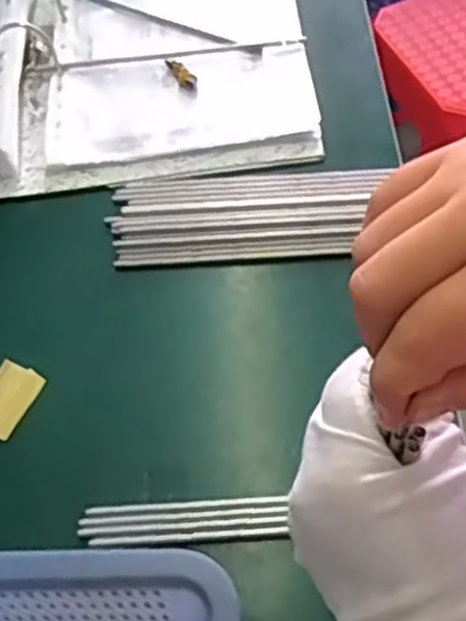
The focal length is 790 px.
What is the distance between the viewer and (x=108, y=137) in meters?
0.676

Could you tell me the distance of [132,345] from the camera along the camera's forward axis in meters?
0.593

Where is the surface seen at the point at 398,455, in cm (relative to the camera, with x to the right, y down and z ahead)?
(5.7, 5.0, 27.2)

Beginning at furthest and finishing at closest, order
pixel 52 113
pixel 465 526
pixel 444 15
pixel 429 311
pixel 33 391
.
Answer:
pixel 444 15 → pixel 52 113 → pixel 33 391 → pixel 465 526 → pixel 429 311

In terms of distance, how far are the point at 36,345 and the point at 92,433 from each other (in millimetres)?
82

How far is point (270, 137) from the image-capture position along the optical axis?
0.658 m

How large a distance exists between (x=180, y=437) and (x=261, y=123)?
0.275 meters

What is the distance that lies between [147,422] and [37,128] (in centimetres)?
29.5

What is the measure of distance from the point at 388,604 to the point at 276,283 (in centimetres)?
35.5

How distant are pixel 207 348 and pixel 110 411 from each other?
8.2cm

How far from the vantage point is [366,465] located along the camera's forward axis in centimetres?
26.6

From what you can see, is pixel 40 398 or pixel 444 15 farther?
pixel 444 15

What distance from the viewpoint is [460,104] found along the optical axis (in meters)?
1.052

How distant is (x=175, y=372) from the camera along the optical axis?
1.918ft

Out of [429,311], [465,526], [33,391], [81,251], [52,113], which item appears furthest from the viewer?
[52,113]

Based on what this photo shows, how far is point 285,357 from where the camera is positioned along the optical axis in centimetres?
58.4

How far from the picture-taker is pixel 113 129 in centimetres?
68.2

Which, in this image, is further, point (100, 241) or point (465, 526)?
point (100, 241)

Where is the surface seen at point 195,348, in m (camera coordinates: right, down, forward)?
(-0.028, 0.028, 0.590)

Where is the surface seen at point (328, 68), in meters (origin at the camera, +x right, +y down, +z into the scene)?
(0.085, -0.216, 0.694)

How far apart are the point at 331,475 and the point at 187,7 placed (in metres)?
0.603

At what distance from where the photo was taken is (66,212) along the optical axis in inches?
25.58

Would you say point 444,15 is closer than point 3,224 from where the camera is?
No
